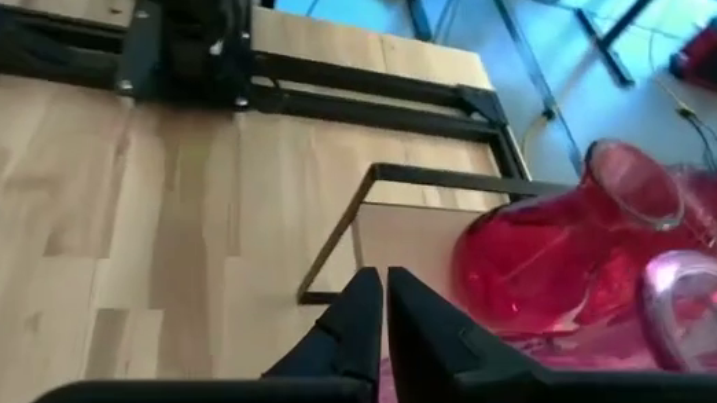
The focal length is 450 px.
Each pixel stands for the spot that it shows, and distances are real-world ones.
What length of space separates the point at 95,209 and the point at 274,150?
0.560 ft

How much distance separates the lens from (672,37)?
3126 mm

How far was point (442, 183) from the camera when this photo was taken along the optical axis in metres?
0.239

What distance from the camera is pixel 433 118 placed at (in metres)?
0.539

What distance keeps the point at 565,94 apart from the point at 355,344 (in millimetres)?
2669

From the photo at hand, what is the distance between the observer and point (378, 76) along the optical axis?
0.547 metres

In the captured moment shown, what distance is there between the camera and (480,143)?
1.840 ft

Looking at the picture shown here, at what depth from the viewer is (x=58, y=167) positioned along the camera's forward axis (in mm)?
360

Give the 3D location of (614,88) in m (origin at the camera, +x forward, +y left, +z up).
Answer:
(2.639, -1.487, 0.654)

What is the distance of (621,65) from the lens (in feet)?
9.186

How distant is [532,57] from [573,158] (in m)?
0.742

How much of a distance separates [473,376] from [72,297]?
0.337 m

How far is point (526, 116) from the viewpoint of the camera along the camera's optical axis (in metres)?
2.193

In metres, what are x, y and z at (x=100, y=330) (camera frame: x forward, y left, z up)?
(0.302, 0.181, -0.091)

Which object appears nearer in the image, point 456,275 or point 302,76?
point 456,275

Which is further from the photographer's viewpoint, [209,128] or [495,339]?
[209,128]

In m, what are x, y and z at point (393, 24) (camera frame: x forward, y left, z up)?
(2.240, -0.173, 0.883)

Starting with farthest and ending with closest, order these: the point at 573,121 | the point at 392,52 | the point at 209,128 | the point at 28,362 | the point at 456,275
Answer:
the point at 573,121 → the point at 392,52 → the point at 209,128 → the point at 28,362 → the point at 456,275

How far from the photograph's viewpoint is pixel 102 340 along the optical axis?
0.299 m

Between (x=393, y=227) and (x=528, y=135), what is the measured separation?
2029mm

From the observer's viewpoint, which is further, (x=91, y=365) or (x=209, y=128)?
(x=209, y=128)

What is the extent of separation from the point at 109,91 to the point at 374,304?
0.437 meters

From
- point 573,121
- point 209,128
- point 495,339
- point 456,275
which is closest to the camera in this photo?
point 495,339
